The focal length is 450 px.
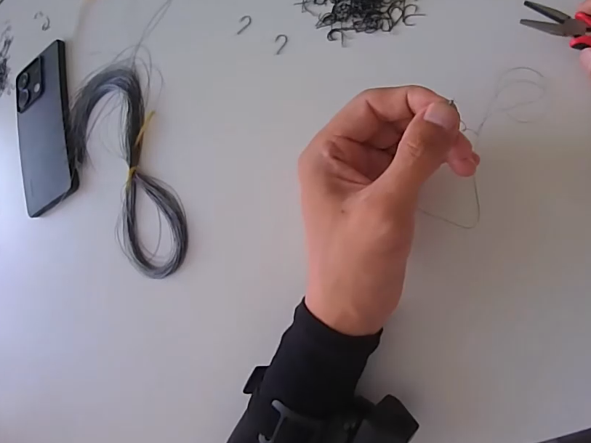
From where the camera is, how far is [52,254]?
15.41 inches

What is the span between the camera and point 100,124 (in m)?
0.355

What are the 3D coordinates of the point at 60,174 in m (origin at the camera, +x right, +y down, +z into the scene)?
(-0.212, -0.047, 0.360)

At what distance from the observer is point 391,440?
0.234 m

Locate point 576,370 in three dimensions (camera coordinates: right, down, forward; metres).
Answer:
(0.180, 0.094, 0.234)

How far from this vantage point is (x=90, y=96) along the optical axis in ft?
1.180

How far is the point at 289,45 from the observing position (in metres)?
0.300

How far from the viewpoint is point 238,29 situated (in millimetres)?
312

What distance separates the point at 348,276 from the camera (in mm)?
209

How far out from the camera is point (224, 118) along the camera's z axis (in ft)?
1.038

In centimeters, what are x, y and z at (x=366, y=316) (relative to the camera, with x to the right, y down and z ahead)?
(3.5, 4.8, 21.9)

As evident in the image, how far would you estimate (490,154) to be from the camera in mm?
249
